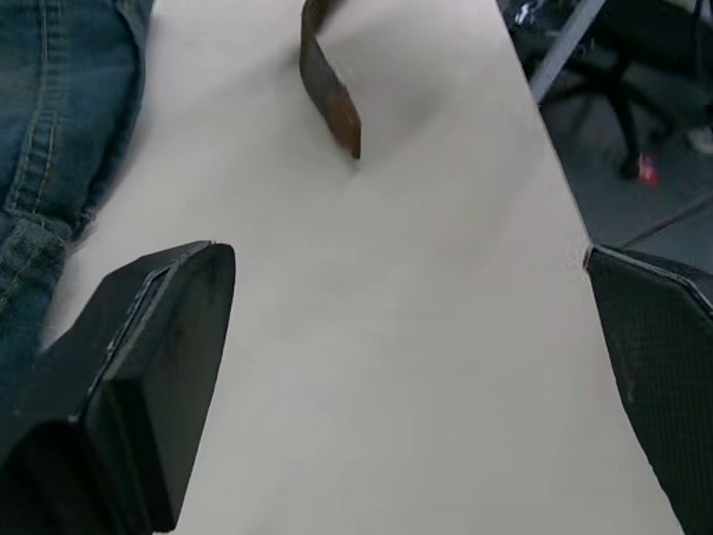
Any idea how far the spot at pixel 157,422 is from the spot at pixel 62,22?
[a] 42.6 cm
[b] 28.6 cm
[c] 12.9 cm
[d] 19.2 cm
b

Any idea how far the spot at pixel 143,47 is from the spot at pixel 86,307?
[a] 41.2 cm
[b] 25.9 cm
b

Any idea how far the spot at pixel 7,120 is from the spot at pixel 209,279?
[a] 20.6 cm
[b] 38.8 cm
a

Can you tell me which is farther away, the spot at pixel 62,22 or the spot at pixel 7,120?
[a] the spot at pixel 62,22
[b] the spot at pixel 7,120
a

